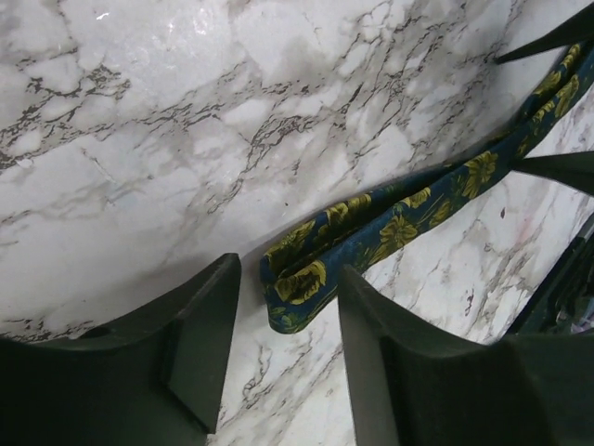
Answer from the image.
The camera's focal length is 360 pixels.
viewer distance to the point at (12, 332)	0.12 m
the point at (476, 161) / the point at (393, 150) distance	0.07 m
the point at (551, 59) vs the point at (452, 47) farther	the point at (551, 59)
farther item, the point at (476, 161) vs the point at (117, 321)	the point at (476, 161)
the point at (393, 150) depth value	0.21 m
